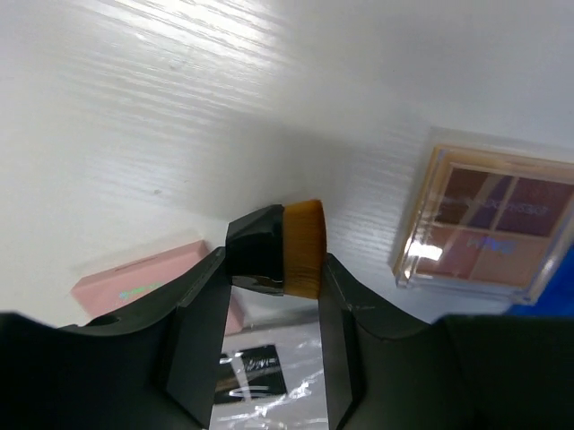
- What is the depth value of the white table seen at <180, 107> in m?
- About 0.140 meters.
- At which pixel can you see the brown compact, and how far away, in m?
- <489, 219>, 0.149 meters
